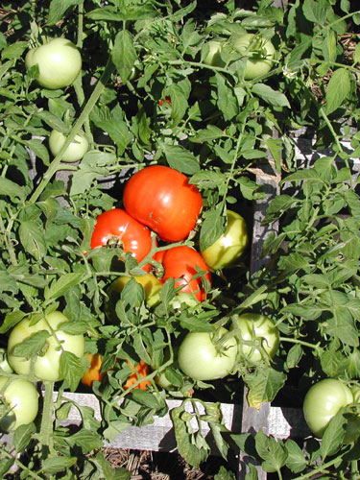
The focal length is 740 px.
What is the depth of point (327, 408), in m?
0.733
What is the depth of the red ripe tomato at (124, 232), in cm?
84.9
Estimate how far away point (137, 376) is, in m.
0.793
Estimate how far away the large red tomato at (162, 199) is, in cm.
83.6
